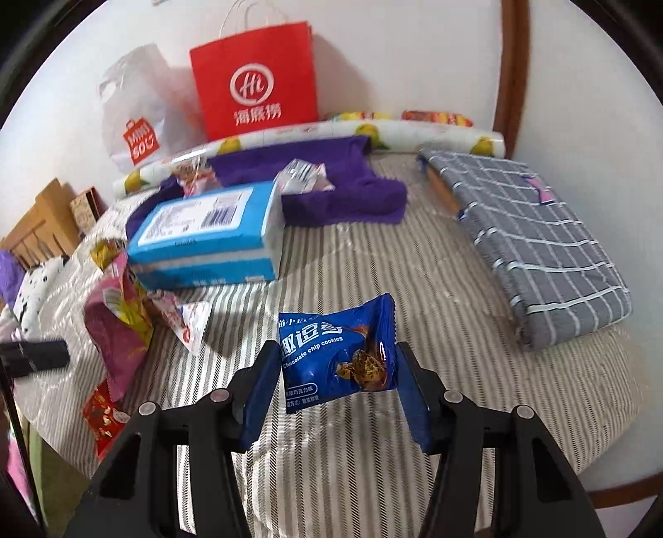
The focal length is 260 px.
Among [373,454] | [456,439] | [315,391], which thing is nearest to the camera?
[456,439]

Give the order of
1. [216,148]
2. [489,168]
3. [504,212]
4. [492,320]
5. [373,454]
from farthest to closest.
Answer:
[216,148]
[489,168]
[504,212]
[492,320]
[373,454]

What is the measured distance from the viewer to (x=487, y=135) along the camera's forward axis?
1.269 feet

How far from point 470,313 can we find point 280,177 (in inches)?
10.30

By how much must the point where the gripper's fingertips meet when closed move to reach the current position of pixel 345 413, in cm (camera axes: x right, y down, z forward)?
(0.4, 4.7, 1.7)

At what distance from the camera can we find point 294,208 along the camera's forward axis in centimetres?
26.2

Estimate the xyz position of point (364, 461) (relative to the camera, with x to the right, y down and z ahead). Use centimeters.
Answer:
(1.7, 10.8, 12.5)

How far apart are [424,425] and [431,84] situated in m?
0.652

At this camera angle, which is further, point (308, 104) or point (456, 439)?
point (308, 104)

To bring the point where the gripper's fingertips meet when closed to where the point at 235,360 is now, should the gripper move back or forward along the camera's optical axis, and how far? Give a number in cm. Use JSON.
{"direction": "forward", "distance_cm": 4.4}

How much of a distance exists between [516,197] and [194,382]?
42.5 centimetres

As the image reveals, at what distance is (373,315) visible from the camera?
117mm

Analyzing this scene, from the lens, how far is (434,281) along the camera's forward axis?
216 mm

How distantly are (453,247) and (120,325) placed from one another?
31.6 centimetres

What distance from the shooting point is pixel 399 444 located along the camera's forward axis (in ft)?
0.429

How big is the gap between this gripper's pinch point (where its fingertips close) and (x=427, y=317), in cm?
9.3

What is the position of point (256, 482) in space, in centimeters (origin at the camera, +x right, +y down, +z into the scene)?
(-5.0, 12.4, 11.5)

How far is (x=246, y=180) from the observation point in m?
0.367

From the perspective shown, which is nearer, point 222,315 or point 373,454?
point 373,454

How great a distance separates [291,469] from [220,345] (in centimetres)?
10.8

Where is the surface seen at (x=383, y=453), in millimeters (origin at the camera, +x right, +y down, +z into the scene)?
(28, 105, 128)

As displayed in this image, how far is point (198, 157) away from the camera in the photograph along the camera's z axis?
0.277m

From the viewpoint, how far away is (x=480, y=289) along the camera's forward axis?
0.670ft

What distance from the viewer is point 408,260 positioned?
235mm

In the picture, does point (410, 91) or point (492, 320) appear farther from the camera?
point (410, 91)

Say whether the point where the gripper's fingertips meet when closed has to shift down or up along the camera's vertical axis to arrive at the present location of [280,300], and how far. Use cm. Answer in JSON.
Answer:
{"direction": "up", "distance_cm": 2.1}

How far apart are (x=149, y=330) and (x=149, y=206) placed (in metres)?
0.227
